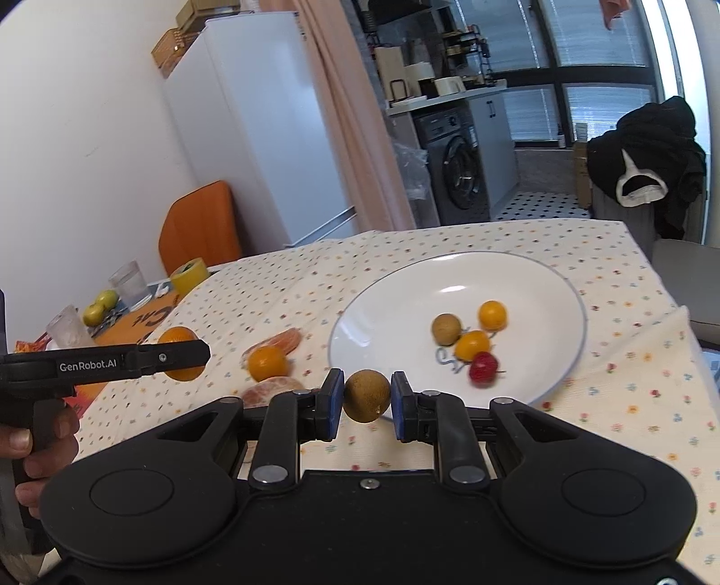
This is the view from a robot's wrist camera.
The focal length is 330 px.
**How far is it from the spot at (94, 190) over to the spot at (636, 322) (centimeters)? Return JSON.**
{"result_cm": 158.2}

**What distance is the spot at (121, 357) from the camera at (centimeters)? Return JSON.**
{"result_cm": 14.0}

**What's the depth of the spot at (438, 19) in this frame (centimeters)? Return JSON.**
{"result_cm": 201.2}

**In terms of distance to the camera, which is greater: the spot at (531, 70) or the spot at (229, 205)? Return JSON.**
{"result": "spot at (531, 70)"}

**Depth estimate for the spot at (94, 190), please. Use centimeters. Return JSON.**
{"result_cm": 95.3}

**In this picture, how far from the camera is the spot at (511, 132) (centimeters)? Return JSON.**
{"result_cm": 232.3}

